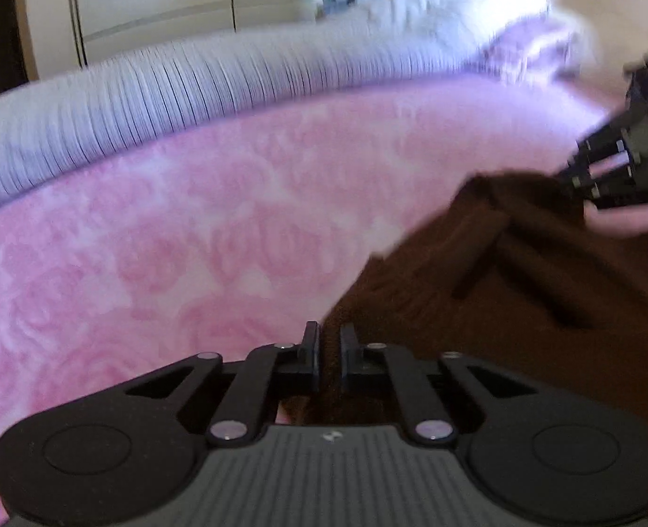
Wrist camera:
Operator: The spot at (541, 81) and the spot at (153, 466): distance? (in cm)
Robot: 111.8 cm
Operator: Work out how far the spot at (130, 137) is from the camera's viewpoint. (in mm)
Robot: 448 mm
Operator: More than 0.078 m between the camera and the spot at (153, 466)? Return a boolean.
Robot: false
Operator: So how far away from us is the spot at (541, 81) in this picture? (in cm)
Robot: 76.4 cm
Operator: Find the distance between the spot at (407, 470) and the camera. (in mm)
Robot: 51 mm
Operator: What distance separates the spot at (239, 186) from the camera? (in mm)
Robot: 346 mm
